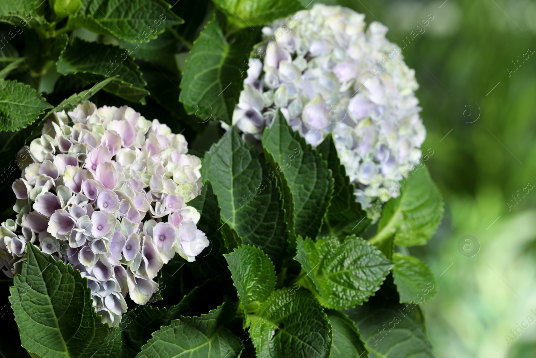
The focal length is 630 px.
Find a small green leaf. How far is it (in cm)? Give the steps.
Location: (247, 193)
Endpoints: (220, 138), (279, 260)
Apparent size = √((279 − 220)² + (260 − 138)²) = 136 px
Actual size ≈ 9.2 cm
Distance from the camera = focal length × actual size / apparent size = 630 × 9.2 / 136 = 42.6 cm
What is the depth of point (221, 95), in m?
0.475
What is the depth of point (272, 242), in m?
0.430
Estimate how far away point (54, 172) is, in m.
0.380
